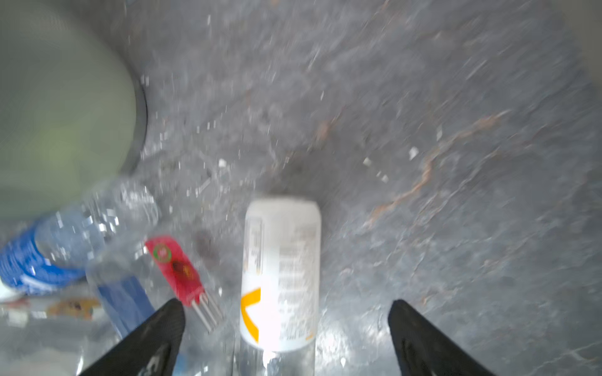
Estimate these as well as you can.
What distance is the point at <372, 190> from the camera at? 22.0cm
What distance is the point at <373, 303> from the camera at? 20.7cm
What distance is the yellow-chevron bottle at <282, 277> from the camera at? 15.6cm
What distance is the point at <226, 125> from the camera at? 24.8cm
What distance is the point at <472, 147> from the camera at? 21.4cm
